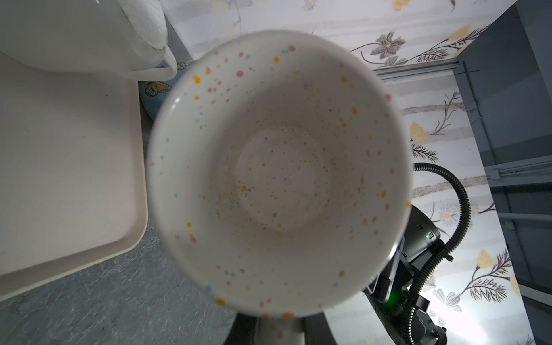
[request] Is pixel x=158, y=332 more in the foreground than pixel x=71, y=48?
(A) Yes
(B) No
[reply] (B) No
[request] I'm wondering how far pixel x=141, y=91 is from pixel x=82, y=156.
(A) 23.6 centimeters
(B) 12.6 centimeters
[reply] (B) 12.6 centimeters
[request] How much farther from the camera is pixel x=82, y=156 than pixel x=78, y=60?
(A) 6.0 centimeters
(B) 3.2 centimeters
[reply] (B) 3.2 centimeters
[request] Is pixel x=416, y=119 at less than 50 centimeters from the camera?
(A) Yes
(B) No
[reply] (B) No
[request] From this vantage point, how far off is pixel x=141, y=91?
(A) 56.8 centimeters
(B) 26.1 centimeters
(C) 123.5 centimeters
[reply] (B) 26.1 centimeters
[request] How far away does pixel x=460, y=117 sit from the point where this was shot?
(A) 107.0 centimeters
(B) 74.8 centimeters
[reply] (B) 74.8 centimeters
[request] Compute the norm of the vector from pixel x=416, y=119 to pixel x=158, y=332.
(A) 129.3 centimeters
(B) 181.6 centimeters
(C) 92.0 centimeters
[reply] (C) 92.0 centimeters
